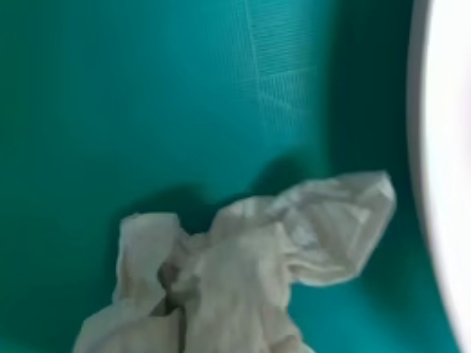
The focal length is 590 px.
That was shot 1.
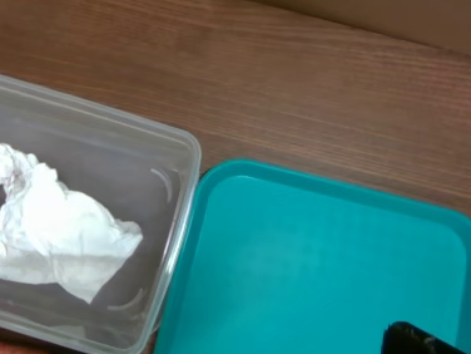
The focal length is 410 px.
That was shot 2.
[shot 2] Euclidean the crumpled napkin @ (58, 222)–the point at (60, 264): 4 centimeters.
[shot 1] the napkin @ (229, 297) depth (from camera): 9 centimeters.
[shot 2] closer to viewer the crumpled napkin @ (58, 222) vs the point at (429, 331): The crumpled napkin @ (58, 222).
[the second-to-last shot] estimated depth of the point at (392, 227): 10 centimeters.
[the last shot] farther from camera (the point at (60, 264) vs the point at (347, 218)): The point at (347, 218).
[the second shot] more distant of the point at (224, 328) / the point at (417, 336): The point at (224, 328).
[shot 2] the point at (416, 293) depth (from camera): 43 centimeters.
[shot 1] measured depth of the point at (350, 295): 11 centimeters.
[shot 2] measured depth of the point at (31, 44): 44 centimeters.
